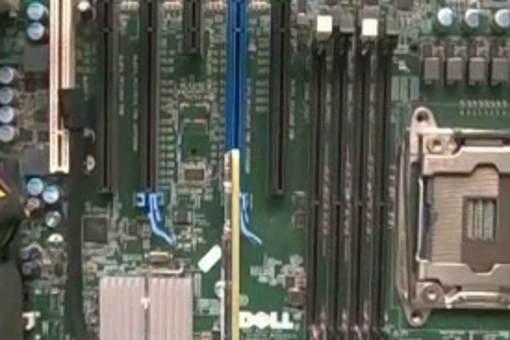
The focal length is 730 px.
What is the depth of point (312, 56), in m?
0.346
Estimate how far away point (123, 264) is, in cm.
35.8
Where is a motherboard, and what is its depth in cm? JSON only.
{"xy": [395, 78], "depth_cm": 34.6}
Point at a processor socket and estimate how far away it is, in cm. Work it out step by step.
Location: (481, 190)
Edge pixels: (478, 308), (481, 130)
Apparent span = √((481 - 478)² + (308 - 130)²) = 178 px
True span ≈ 8.4 cm
Depth = focal length × true span / apparent span = 730 × 8.4 / 178 = 34.4 cm
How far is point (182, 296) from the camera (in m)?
0.353
